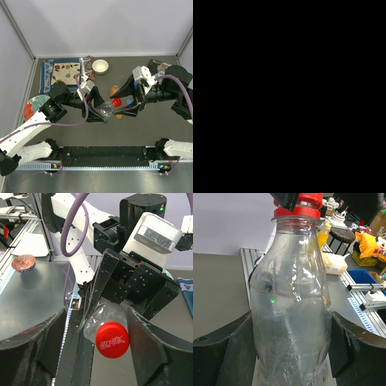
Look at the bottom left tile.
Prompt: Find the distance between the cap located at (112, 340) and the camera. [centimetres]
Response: 13.3 centimetres

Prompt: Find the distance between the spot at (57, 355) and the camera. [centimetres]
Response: 12.2 centimetres

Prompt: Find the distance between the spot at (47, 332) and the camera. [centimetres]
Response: 9.6 centimetres

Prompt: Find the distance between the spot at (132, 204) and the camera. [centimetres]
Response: 22.4 centimetres

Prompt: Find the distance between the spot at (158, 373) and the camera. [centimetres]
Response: 7.4 centimetres

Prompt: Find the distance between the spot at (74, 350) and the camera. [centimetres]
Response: 56.6 centimetres

